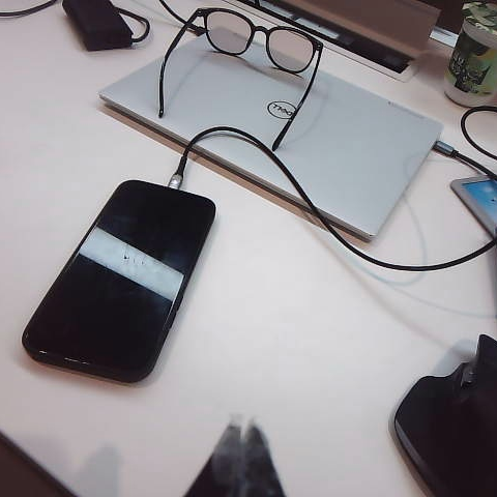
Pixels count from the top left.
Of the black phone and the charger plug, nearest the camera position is the black phone.
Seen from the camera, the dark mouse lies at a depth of 263 mm.
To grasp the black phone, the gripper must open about 84 mm.
